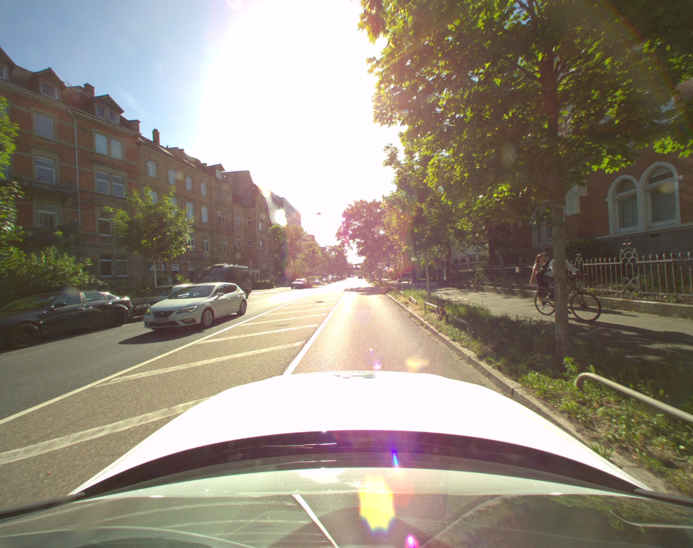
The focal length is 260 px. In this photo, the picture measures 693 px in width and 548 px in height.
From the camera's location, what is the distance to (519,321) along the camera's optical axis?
5.66 metres

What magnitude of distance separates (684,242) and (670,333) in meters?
9.58

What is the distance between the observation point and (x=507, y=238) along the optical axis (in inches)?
741

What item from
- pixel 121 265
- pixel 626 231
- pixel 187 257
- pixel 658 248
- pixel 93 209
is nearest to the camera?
pixel 658 248

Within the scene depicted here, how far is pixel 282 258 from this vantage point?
64766 mm

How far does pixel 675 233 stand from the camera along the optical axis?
1046cm

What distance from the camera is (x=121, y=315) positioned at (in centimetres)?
980

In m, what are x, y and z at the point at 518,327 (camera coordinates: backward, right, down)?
(-5.55, 3.57, 1.16)

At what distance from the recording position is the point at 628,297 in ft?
22.0

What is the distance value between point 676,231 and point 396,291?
12634mm

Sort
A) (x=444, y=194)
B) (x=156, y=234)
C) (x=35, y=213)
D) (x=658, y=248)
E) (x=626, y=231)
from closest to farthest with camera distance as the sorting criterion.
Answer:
(x=444, y=194), (x=658, y=248), (x=626, y=231), (x=156, y=234), (x=35, y=213)

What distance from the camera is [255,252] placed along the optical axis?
4371 centimetres

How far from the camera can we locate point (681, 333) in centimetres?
453

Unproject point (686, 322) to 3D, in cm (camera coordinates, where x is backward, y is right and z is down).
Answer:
(-511, 660, 97)

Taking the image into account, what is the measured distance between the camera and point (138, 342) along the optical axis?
643 cm

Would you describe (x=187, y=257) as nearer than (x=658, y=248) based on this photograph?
No

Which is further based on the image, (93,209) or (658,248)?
(93,209)

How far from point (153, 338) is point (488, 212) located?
332 inches

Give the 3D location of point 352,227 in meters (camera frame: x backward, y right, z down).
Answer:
(-35.69, 0.14, -6.07)

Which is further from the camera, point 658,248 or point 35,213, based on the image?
point 35,213

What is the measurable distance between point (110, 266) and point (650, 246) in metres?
39.7

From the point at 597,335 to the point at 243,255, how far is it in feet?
144

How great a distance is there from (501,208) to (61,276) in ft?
64.7
